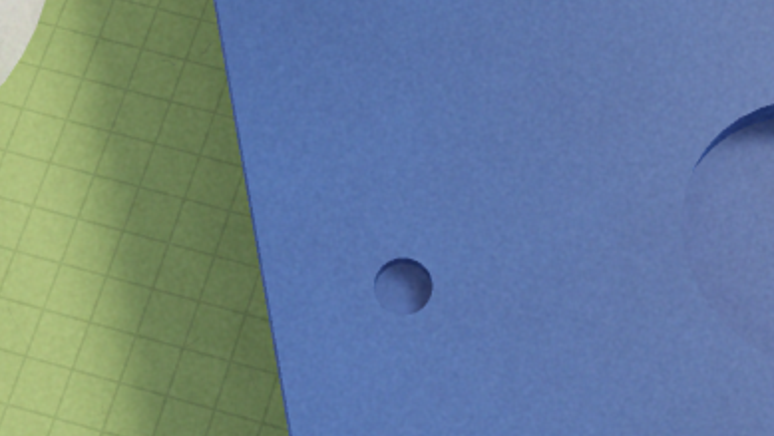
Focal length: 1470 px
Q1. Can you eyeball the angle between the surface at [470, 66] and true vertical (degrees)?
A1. 90

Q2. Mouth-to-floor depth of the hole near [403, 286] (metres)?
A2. 0.003

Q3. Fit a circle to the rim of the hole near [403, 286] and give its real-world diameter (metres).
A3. 0.009

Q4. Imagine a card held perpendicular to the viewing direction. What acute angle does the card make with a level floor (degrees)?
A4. 17

